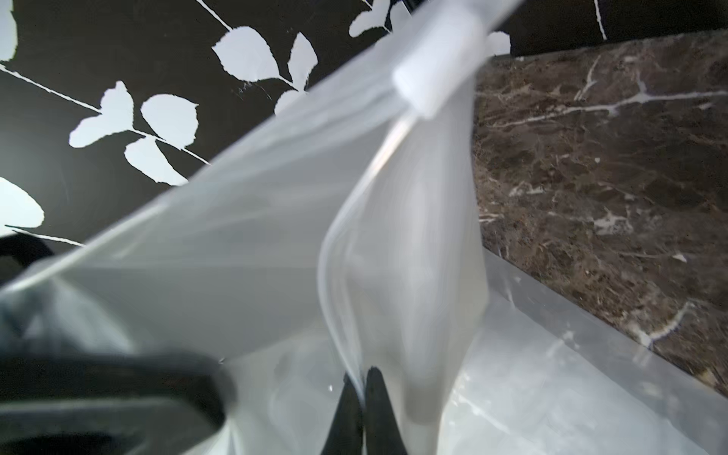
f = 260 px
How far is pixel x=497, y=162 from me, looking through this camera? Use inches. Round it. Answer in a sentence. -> The distance from the camera to pixel x=497, y=162 is 17 inches.
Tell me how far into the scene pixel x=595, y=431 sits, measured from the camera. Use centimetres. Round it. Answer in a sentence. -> Seen from the camera, pixel x=595, y=431 lies at a depth of 24 centimetres.
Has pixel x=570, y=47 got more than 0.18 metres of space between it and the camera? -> yes
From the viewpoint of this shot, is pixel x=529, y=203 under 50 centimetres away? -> yes
